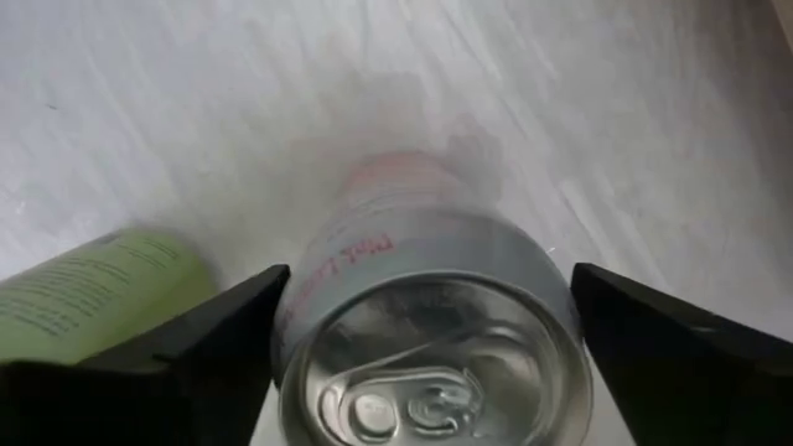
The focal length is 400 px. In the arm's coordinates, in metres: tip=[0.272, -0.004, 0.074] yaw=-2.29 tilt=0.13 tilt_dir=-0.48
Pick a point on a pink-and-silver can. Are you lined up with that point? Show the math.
Pink-and-silver can: at (428, 323)
Where the gripper would land: (436, 292)
Error right in the image ≈ -0.004 m
Error up in the image ≈ 0.008 m, after correcting for the viewing angle (in raw pixels, the point is below the landing spot)
Image right, in the arm's axes = (cos(yaw), sin(yaw)) = (cos(-2.29), sin(-2.29)) = (-0.659, -0.752)
Image up, in the arm's axes = (-sin(yaw), cos(yaw)) = (0.752, -0.659)
Move = error right · image right + error up · image up = -0.004 · (-0.659, -0.752) + 0.008 · (0.752, -0.659) = (0.009, -0.002) m
Goal = tip + move = (0.272, -0.004) + (0.009, -0.002) = (0.281, -0.006) m
Length of the move = √(0.009² + (-0.002)²) = 0.009 m
Lined up (within 0.02 m)? 0.009 < 0.02, so yes
